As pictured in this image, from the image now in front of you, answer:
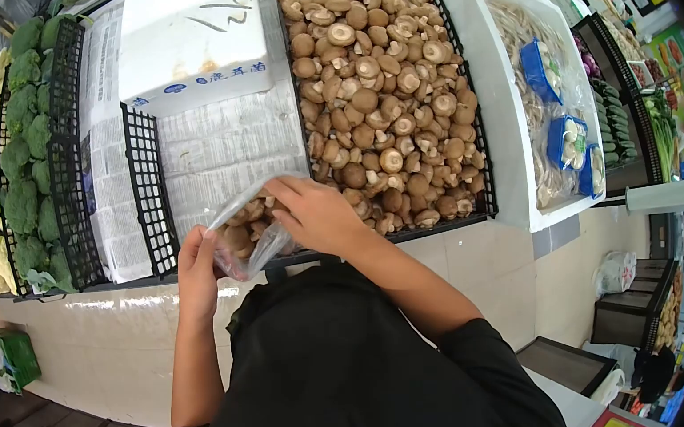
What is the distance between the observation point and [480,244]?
1622 millimetres

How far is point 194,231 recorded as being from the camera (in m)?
0.319

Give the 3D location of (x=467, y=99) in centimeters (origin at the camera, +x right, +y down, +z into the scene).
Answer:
(26.9, -23.3, 49.4)

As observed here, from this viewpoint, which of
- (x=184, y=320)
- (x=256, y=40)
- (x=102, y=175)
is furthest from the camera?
(x=102, y=175)

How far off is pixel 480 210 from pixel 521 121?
10.16 inches

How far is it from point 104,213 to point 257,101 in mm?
417

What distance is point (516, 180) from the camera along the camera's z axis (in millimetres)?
475

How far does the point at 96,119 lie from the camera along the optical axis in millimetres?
406

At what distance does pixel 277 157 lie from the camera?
541 millimetres

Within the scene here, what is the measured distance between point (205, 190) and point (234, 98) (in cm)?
20.7

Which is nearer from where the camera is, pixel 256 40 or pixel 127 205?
pixel 256 40

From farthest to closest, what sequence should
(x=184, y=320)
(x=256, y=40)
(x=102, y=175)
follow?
1. (x=102, y=175)
2. (x=256, y=40)
3. (x=184, y=320)

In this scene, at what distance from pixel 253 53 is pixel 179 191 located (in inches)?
13.14

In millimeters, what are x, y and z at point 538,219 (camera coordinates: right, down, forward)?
(413, 12, 464)

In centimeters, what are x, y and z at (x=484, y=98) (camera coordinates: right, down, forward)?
(32.1, -24.9, 50.7)

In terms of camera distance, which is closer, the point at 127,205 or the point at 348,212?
the point at 348,212

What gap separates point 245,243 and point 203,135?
0.254 meters

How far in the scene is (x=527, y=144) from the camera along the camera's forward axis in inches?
17.20

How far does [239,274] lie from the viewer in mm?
340

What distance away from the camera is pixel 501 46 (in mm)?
410

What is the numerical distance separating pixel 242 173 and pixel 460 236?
143.8 centimetres

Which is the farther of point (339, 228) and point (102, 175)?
point (102, 175)

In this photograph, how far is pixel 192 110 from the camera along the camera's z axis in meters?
0.499
